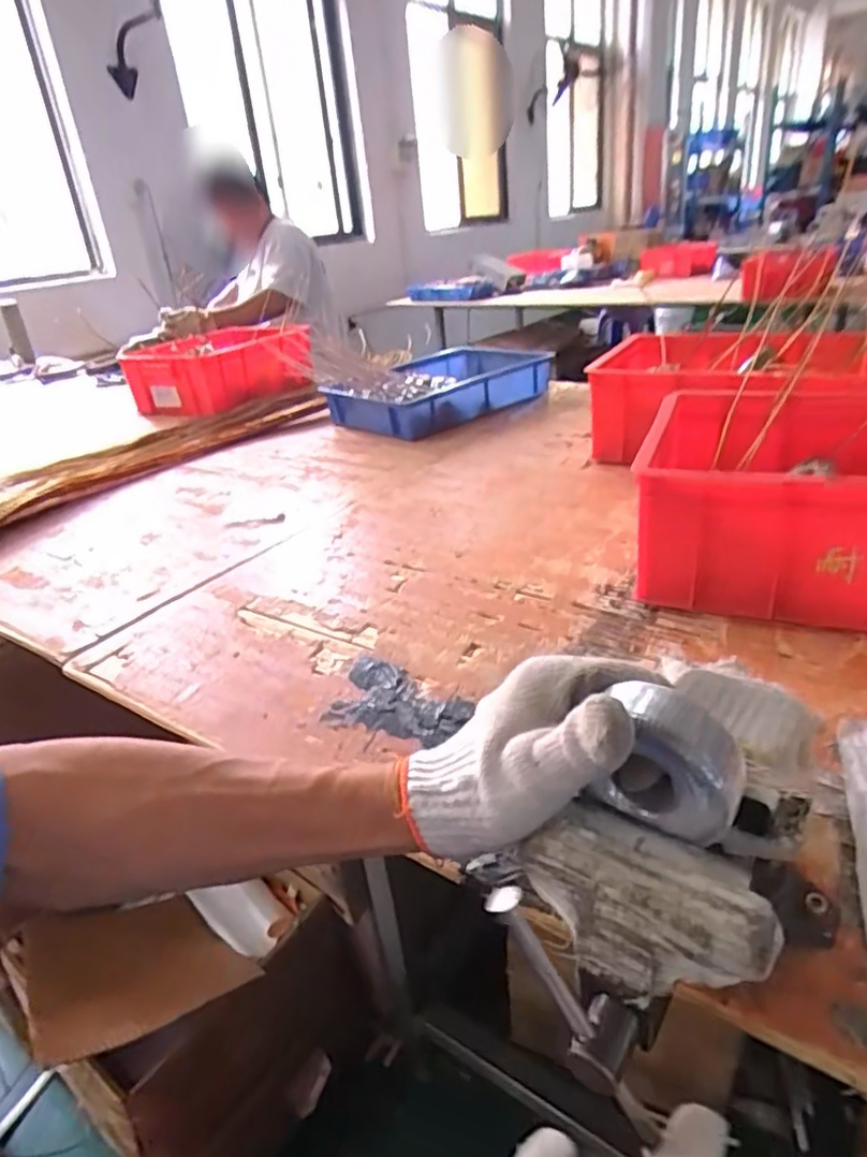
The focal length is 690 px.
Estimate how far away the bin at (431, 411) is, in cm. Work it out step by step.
Endpoints: (337, 425), (550, 356)
Real size ≈ 48.1 cm
Apparent size = √((550 - 337)² + (425 - 356)²) = 224 px
Distance from the camera = focal length × real size / apparent size = 690 × 48.1 / 224 = 148.2 cm
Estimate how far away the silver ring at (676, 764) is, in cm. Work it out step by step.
Endpoints: (589, 786), (725, 838)
Real size ≈ 6.3 cm
Apparent size = √((725 - 589)² + (838 - 786)²) = 146 px
Distance from the camera = focal length × real size / apparent size = 690 × 6.3 / 146 = 29.8 cm
